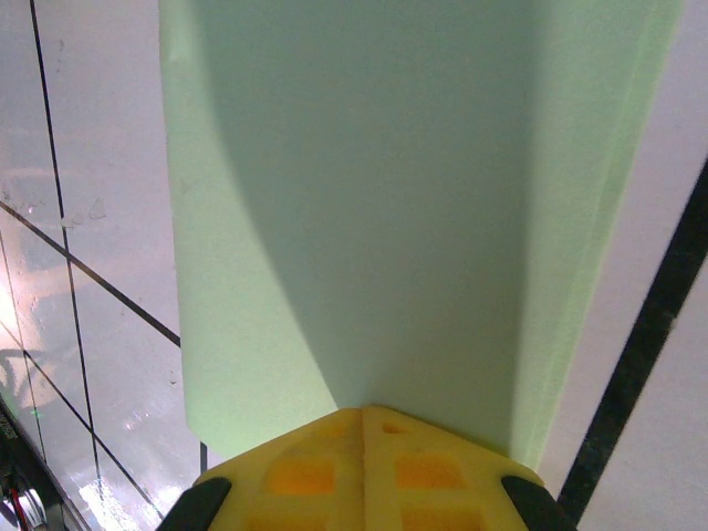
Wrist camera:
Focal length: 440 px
what depth is the surface at (x=180, y=238) at
Measure in inches. No need to be exact. Reply in plain English. -> The distance between the lens and the surface at (x=180, y=238) is 5 inches.
How far does the camera sit from the surface at (x=293, y=347)? Measure in inches. No need to be exact. Reply in plain English. -> The distance between the lens and the surface at (x=293, y=347) is 4 inches.
Check which of the surface at (x=381, y=346) and the surface at (x=470, y=110) is farther from the camera. Reply in plain English. -> Comparing the surface at (x=470, y=110) and the surface at (x=381, y=346), the more distant object is the surface at (x=381, y=346).
Need depth of the surface at (x=201, y=328) from the camera. Measure in inches. No need to be exact. Reply in plain English. -> By my estimate, the surface at (x=201, y=328) is 5 inches from the camera.
Report the depth value at the surface at (x=20, y=457). Measure in inches. No need to be exact. Reply in plain English. -> Relative to the camera, the surface at (x=20, y=457) sits at a depth of 14 inches.
how far between the surface at (x=180, y=238) and the surface at (x=20, y=457)
Measure in inches. No need to be exact. Reply in plain English. -> A straight line from the surface at (x=180, y=238) to the surface at (x=20, y=457) would be 14 inches long.
Let me know the depth of the surface at (x=91, y=47). Measure in inches. No need to be exact. Reply in plain English. -> Seen from the camera, the surface at (x=91, y=47) lies at a depth of 5 inches.
